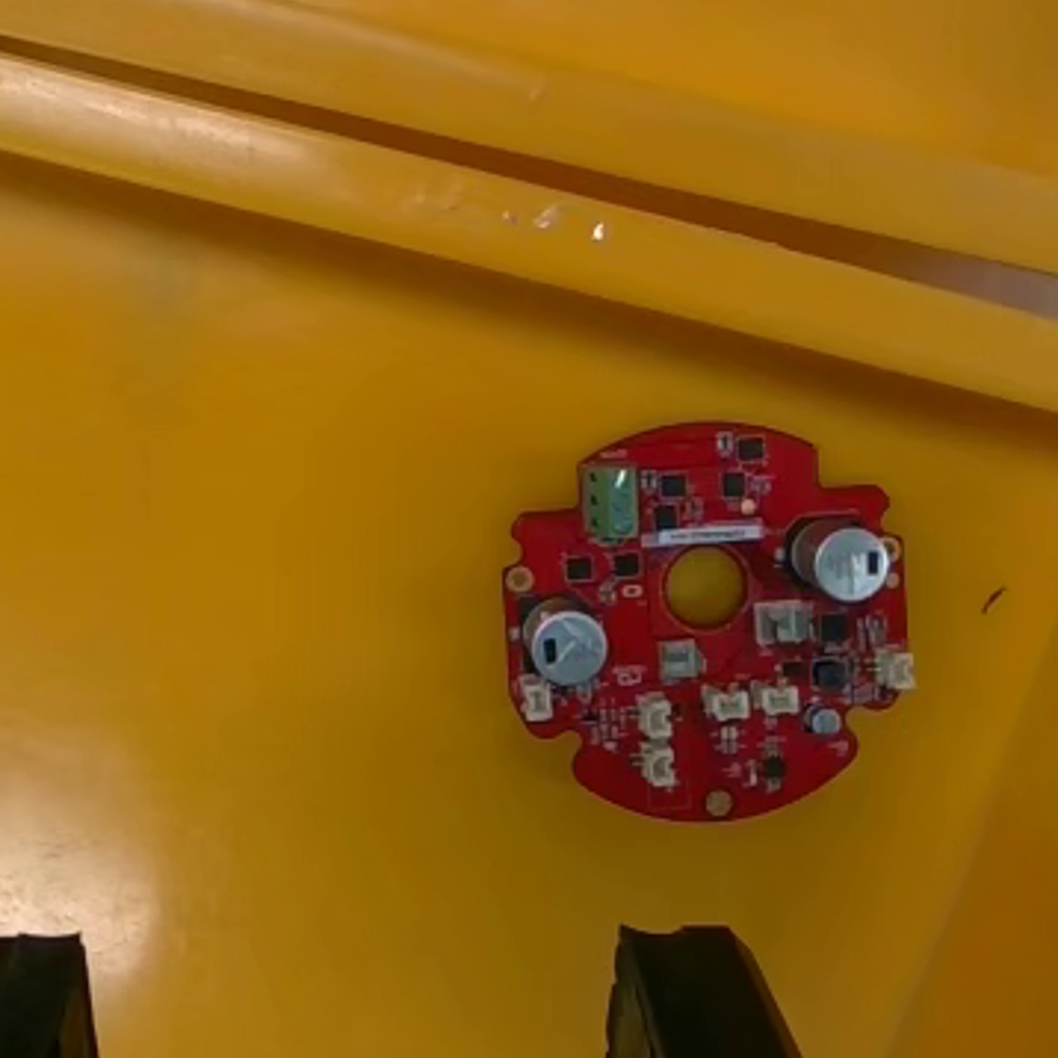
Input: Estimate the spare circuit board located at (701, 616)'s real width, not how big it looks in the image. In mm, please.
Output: ~91 millimeters
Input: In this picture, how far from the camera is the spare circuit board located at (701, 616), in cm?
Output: ~26.6 centimeters
